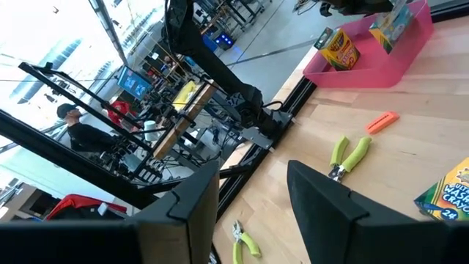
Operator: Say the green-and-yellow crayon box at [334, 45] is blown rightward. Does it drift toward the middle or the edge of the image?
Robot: the edge
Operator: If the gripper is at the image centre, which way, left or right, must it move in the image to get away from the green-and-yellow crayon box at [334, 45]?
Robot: left
